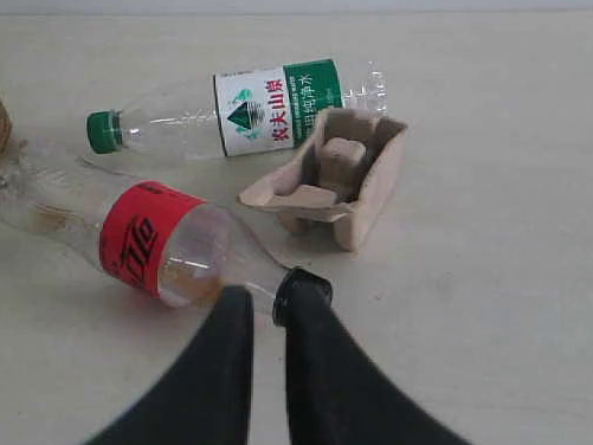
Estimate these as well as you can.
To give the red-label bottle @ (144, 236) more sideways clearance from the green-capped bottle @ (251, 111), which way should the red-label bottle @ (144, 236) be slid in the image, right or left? left
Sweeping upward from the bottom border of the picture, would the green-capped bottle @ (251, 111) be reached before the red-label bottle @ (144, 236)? no
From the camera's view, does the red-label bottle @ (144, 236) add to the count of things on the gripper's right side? no
